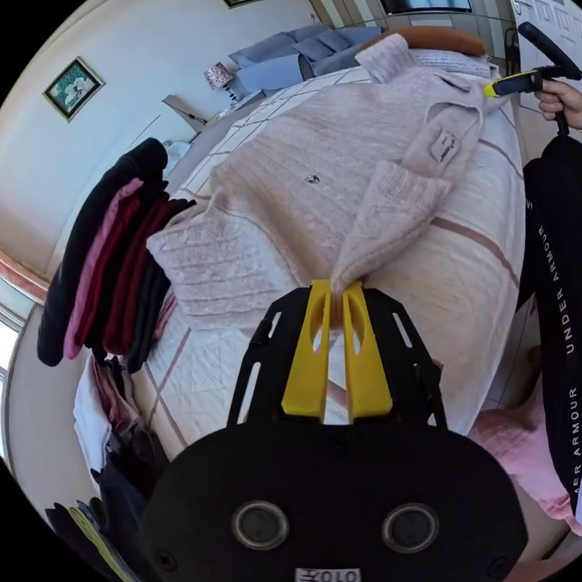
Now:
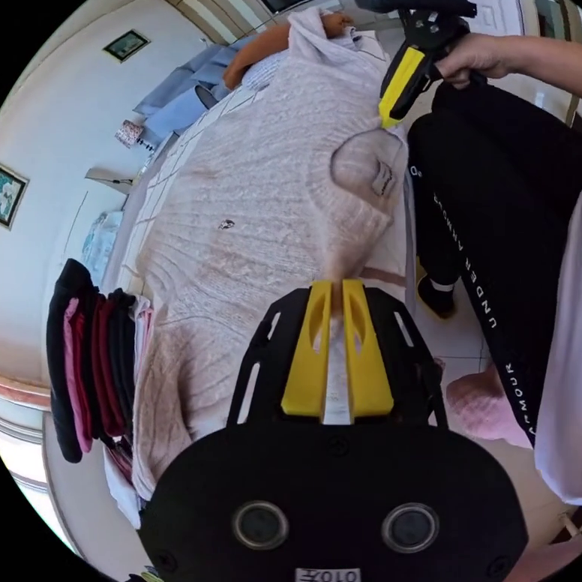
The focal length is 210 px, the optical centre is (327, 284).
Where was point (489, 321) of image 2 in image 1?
[566, 347]
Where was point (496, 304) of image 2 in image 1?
[574, 334]
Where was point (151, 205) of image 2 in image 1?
[234, 141]
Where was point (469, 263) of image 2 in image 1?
[562, 294]
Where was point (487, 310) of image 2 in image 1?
[568, 337]
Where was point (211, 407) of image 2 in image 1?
hidden
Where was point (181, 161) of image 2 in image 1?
[281, 111]
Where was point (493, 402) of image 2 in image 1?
[524, 435]
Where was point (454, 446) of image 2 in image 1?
on the gripper
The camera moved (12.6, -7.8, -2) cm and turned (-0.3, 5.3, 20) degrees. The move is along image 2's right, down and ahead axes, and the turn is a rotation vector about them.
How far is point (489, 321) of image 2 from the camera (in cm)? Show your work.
In image 1: (566, 347)
Lens distortion: too large to triangulate
Estimated depth: about 23.4 cm
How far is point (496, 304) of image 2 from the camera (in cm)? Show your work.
In image 1: (574, 334)
Lens distortion: too large to triangulate
Estimated depth: about 21.7 cm
